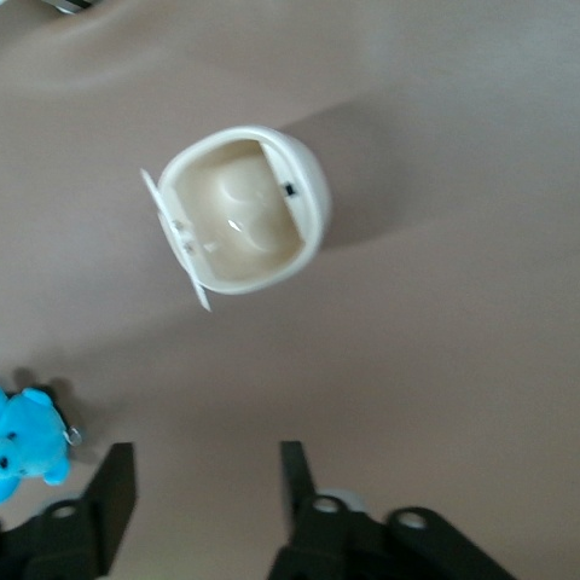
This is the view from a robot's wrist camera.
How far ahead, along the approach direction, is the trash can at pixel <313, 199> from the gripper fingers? Approx. 225mm.
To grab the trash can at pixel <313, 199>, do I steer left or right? Pretty sure it's right.
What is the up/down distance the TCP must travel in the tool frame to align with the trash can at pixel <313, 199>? A correction of 97mm up.
